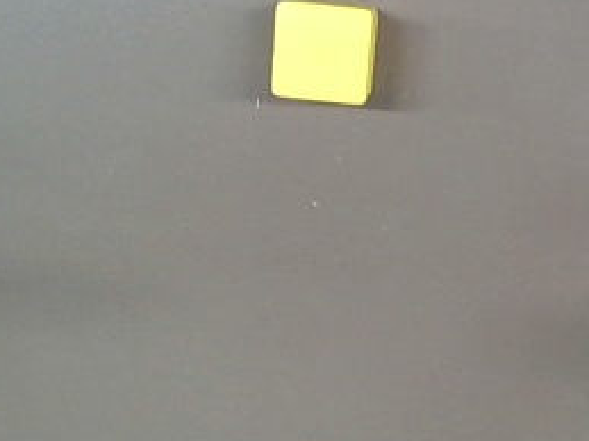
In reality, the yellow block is 5.1 cm wide.
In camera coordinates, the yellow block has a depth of 45.1 cm.
